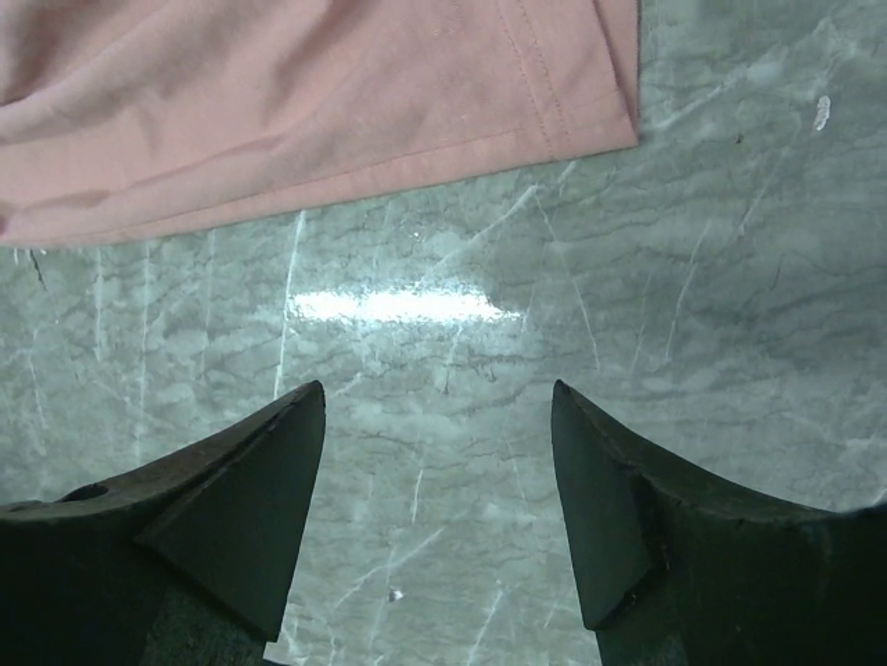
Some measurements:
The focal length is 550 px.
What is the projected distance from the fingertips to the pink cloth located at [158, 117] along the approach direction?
Around 0.124 metres forward.

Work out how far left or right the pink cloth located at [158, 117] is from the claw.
Around 0.116 metres to the left.

